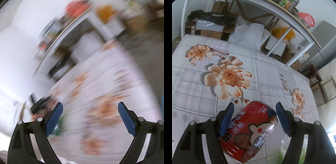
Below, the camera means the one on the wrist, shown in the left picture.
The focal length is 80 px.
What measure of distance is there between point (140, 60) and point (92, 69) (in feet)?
2.201

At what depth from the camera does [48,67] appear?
1.570m

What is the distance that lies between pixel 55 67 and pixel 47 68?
506mm

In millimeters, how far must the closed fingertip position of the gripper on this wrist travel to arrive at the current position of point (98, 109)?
107

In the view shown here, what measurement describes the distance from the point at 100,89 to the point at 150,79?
0.576 meters

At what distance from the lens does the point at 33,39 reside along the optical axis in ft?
5.922

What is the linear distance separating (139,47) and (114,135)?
1.034 metres

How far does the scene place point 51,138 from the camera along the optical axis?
1.035 feet

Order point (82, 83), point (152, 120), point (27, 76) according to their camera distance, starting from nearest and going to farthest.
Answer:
point (152, 120) < point (82, 83) < point (27, 76)

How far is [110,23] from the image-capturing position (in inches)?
40.69

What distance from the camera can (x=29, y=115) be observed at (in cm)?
127.2

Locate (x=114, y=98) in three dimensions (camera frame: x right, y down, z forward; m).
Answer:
(0.088, 0.046, 0.197)

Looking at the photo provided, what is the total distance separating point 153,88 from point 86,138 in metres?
0.629

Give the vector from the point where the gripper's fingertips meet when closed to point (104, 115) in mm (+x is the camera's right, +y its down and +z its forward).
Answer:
(44, 54, 67)

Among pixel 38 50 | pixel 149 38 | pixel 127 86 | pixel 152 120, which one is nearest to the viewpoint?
pixel 152 120

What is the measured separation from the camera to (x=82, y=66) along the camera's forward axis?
43.6 centimetres

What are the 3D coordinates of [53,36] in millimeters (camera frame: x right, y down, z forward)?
(-274, -420, 602)

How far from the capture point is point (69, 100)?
36.2 cm

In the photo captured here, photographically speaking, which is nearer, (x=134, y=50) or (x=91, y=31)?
(x=134, y=50)

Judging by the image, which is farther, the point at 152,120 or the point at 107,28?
the point at 107,28

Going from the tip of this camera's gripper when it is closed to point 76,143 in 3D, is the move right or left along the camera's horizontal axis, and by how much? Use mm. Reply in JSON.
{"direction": "left", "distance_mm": 43}

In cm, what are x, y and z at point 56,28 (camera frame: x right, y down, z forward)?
(-27.1, -52.6, 61.7)

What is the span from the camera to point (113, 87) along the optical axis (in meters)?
0.217

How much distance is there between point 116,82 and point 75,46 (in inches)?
46.43

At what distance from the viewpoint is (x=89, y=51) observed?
47.71 inches

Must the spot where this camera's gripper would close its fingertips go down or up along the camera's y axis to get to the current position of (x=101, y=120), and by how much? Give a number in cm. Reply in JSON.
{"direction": "down", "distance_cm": 6.9}

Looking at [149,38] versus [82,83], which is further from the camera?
[149,38]
